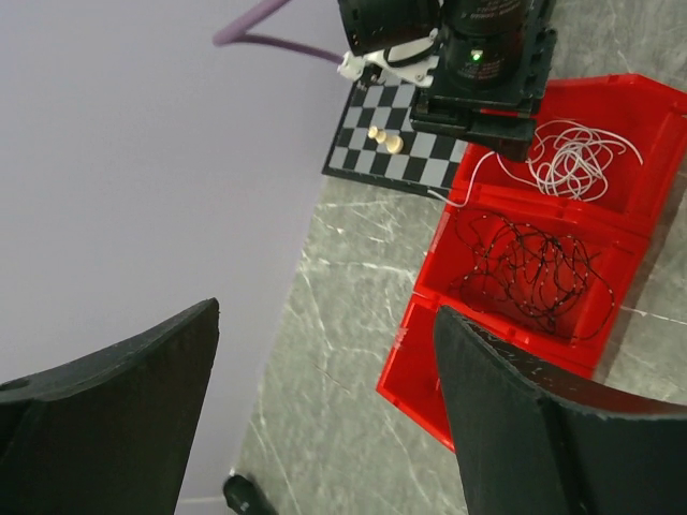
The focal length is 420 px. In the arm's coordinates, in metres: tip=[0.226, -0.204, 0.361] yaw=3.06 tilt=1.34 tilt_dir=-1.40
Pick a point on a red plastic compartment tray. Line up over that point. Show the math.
Red plastic compartment tray: pixel (583, 327)
Spot straight below the gripper: (622, 375)
Error right in the picture ≈ -0.009 m
Error up in the picture ≈ 0.037 m
Picture right, in the arm's axes = (cos(yaw), sin(yaw)) = (cos(3.06), sin(3.06)) = (-0.997, 0.082)
Picture up, in the arm's axes = (-sin(yaw), cos(yaw)) = (-0.082, -0.997)
Move = error right × picture right + error up × picture up = -0.009 × (-0.997, 0.082) + 0.037 × (-0.082, -0.997) = (0.006, -0.038) m
Goal = tip + move = (0.226, -0.204) + (0.006, -0.038) = (0.232, -0.242) m
Distance to move = √(0.006² + (-0.038)²) = 0.038 m
Lined up already (within 0.02 m)? 0.038 ≥ 0.02, so no
